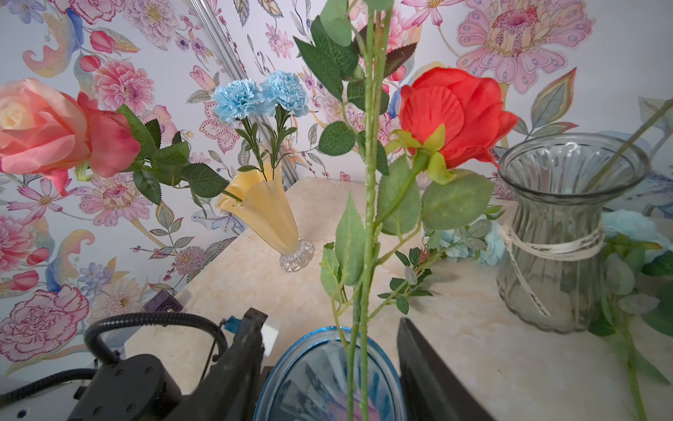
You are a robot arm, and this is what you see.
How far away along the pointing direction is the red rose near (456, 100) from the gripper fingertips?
4.1 inches
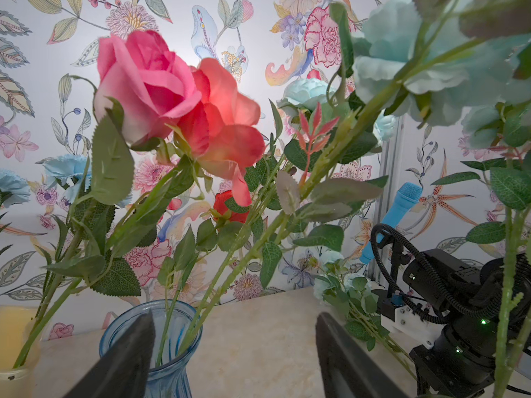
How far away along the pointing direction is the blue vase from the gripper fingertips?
2.4 inches
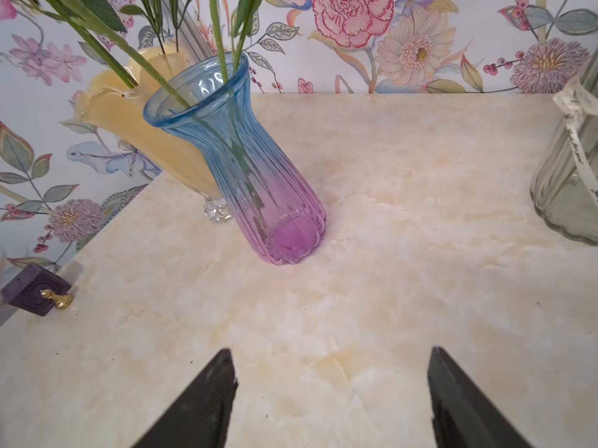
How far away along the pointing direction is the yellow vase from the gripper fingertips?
10.2 inches
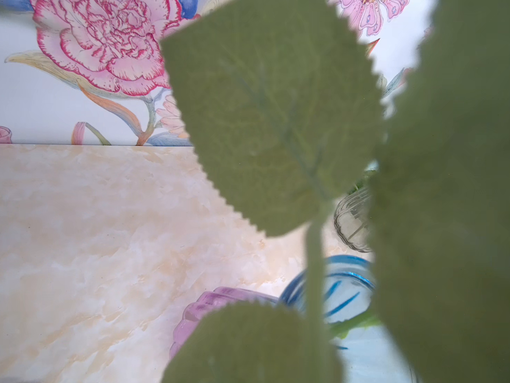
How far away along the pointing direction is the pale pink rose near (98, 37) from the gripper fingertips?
9.0 inches
